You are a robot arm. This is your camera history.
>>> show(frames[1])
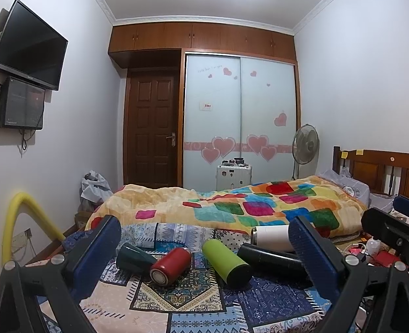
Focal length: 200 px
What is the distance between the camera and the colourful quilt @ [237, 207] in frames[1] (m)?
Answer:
1.026 metres.
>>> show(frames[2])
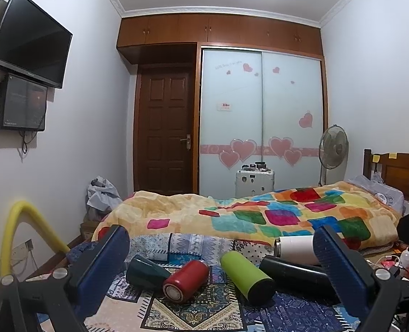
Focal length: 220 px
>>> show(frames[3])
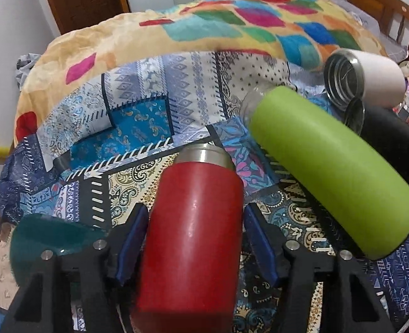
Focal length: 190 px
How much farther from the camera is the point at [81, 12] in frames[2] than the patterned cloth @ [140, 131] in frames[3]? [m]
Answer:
1.027 metres.
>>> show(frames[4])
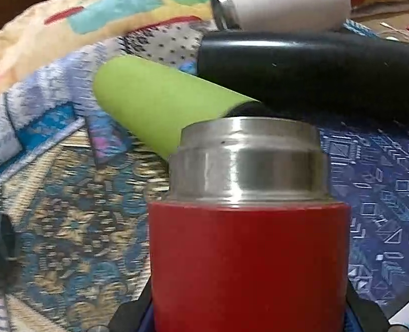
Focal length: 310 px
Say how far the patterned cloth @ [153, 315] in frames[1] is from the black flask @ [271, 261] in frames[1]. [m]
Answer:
0.286 metres.
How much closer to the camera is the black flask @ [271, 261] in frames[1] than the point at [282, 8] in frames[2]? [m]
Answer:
1.614 metres.
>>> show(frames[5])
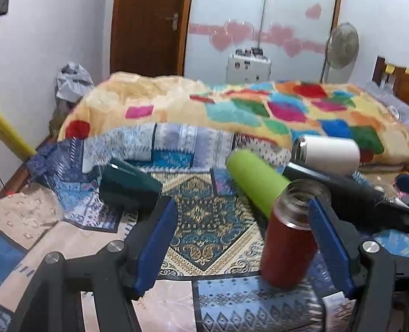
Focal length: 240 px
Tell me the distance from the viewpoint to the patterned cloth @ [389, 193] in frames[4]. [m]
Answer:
0.178 metres.
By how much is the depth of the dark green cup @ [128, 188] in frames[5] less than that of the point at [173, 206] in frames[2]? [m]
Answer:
0.760 metres.
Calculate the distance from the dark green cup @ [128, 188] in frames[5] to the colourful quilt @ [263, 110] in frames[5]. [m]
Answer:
0.681 metres.
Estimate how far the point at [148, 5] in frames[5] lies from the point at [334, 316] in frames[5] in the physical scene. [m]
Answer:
2.964 metres.
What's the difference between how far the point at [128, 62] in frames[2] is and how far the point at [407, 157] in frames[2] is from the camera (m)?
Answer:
1.714 metres.
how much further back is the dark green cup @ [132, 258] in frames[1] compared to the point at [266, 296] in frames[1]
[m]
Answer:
0.066 metres.
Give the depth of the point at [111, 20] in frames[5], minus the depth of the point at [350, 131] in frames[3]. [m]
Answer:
2.158 metres.
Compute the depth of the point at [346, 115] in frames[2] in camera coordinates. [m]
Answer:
1.909 metres.
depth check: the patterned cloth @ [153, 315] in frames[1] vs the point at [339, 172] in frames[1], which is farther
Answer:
The point at [339, 172] in frames[1].
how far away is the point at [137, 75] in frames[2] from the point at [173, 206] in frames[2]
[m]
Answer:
2.532 metres.
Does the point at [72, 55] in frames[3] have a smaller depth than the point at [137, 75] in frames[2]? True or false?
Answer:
True.
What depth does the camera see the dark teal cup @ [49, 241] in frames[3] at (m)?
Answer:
0.086 metres.
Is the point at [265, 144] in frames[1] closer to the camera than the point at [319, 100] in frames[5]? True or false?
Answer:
False.
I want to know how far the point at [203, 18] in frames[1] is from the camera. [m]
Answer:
2.136 metres.
